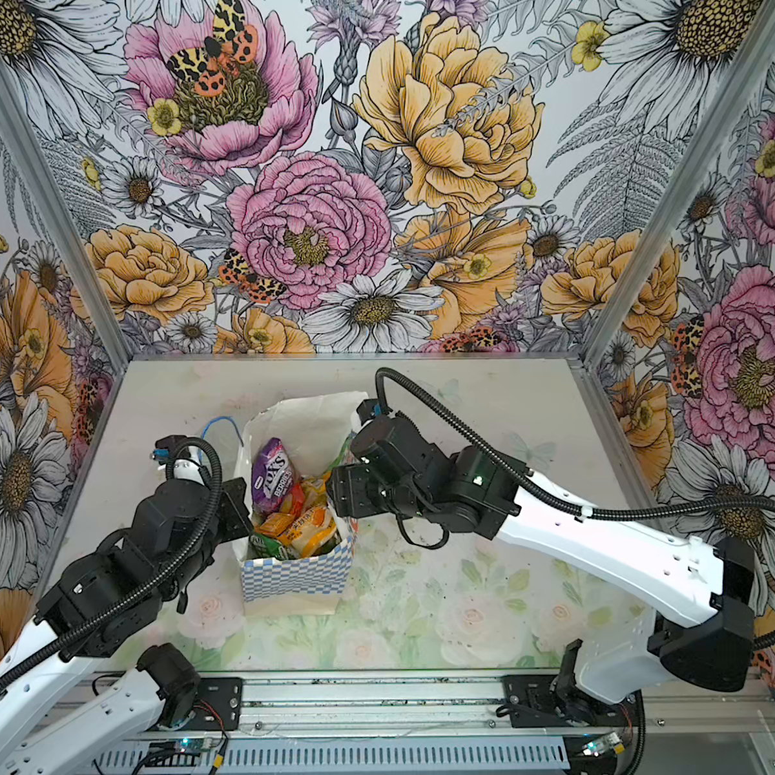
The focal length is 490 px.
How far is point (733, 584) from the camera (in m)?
0.438
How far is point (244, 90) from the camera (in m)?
0.818
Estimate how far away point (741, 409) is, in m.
0.826
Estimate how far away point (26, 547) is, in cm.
88.1
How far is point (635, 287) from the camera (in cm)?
109.1
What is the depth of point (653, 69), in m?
0.802
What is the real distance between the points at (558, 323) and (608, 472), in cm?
38.6
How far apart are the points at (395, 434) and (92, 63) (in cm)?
77.8
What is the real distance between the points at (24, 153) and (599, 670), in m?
1.167
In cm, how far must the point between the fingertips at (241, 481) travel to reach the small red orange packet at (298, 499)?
16.8
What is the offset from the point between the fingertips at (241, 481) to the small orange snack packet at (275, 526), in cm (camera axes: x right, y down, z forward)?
3.2, 9.2, 11.7
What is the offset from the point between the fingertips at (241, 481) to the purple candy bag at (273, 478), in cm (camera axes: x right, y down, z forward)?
1.9, 2.6, 19.4
